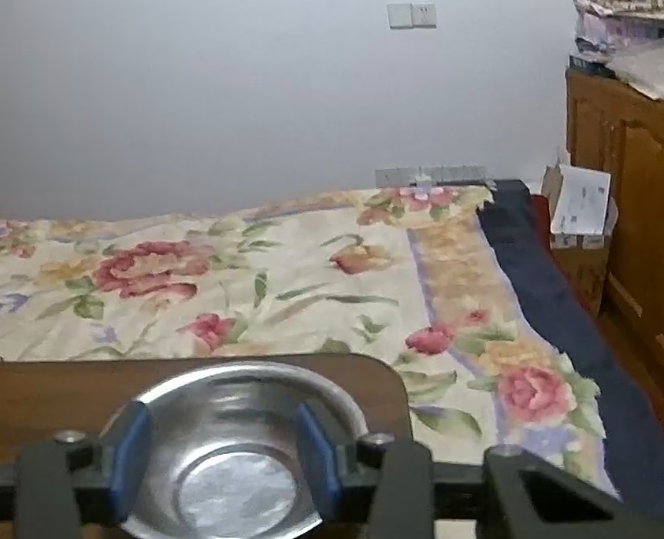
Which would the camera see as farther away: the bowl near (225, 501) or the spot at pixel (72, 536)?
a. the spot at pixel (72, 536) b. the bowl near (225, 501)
b

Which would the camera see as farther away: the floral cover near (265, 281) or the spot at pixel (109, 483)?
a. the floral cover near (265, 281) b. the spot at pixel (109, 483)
a

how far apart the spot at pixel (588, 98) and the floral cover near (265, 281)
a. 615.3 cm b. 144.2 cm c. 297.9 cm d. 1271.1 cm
b

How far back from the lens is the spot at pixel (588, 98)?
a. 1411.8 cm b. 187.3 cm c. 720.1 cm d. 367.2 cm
b

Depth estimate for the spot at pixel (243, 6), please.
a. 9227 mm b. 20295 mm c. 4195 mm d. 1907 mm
d

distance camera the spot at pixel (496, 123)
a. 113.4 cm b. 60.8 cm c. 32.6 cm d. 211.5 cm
d

